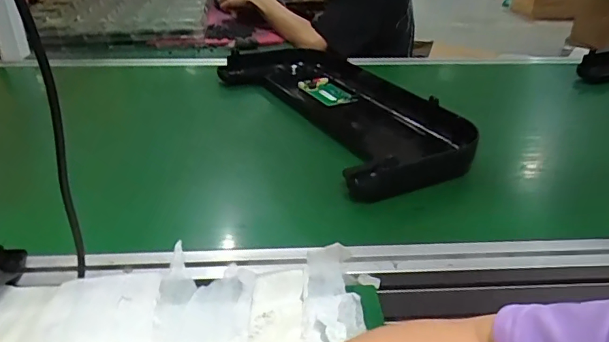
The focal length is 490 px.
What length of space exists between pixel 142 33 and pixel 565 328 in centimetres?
104.9

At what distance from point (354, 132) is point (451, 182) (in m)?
0.184

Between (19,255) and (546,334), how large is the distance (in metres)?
0.427

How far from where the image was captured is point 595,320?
0.828 feet

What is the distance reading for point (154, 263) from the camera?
45.1 cm

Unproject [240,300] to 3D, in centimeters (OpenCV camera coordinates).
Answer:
(-5.2, 10.5, 39.6)

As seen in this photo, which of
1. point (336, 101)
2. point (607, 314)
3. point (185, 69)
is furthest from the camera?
point (185, 69)

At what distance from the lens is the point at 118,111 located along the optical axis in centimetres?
102.9

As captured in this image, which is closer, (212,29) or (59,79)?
(59,79)

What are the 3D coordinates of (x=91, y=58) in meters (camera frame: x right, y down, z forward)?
(-0.454, -0.241, 1.036)

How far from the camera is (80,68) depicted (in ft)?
3.276

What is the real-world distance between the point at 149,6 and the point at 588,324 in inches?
52.21

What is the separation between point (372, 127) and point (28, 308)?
0.500 metres

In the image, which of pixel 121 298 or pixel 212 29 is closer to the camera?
pixel 121 298

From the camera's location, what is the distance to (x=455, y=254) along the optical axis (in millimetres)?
461

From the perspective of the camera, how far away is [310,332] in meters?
0.364

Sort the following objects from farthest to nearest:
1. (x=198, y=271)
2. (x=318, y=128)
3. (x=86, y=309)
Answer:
(x=318, y=128) > (x=198, y=271) > (x=86, y=309)

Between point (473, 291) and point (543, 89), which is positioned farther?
point (543, 89)

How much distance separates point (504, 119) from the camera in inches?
48.76

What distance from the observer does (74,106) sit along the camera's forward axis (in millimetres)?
1035

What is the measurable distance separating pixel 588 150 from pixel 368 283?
0.616 m

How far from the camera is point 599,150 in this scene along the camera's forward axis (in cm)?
84.7

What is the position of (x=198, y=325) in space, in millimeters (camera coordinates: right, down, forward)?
(-83, 121, 380)
